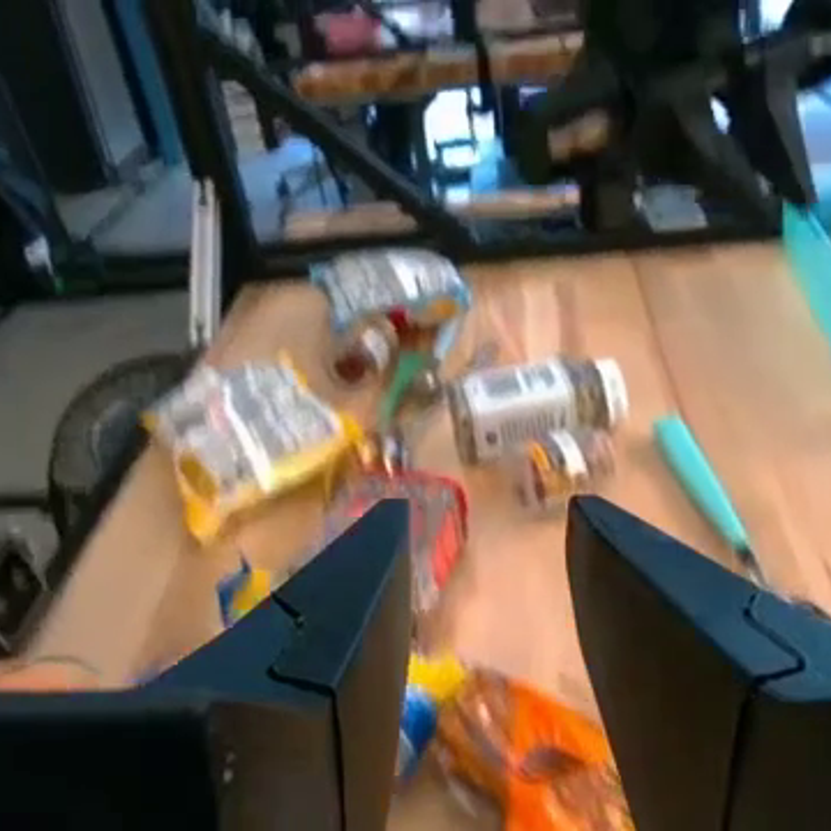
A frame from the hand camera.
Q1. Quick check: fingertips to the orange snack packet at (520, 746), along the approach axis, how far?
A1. 0.134 meters forward.

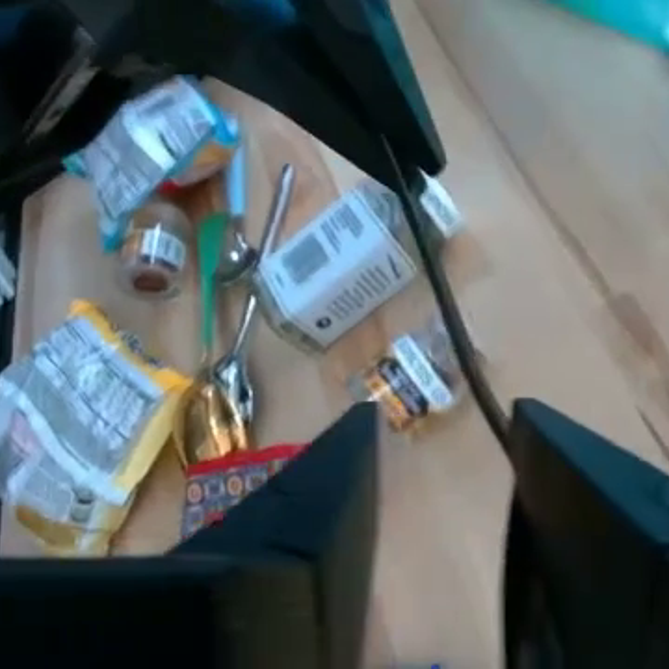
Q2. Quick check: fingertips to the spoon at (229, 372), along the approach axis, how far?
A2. 0.203 meters forward.

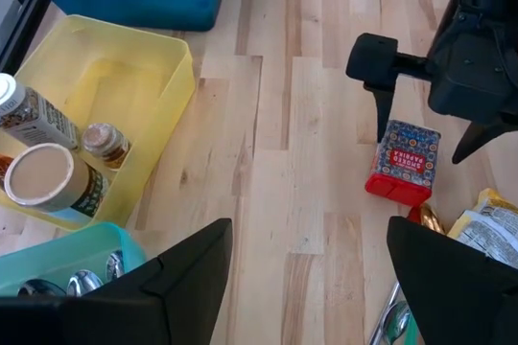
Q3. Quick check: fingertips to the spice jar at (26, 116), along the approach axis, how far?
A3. 0.227 meters forward.

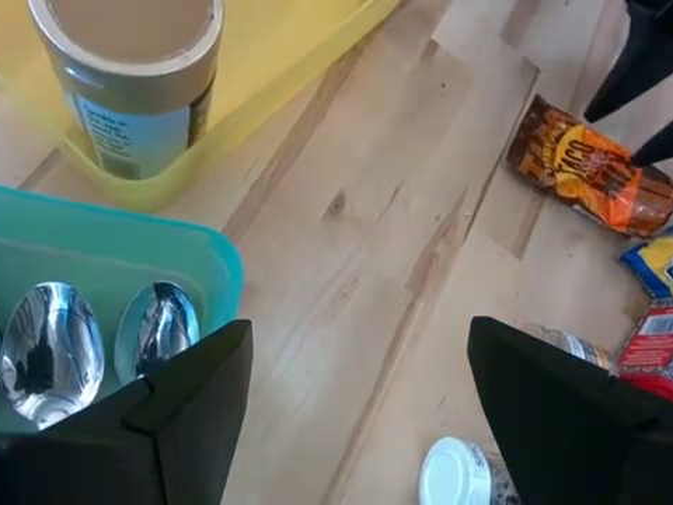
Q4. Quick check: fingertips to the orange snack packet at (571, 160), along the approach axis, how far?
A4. 0.230 meters forward.

